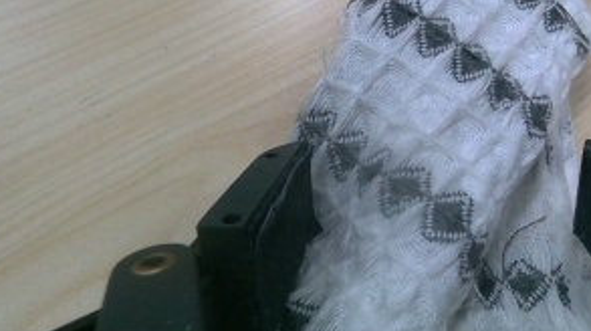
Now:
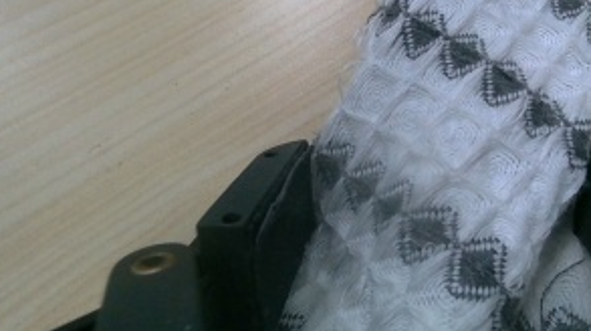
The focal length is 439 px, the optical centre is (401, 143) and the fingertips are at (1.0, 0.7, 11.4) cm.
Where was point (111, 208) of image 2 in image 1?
[99, 153]
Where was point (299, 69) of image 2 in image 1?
[282, 42]
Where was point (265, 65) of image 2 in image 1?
[251, 35]
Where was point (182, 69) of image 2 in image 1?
[174, 34]
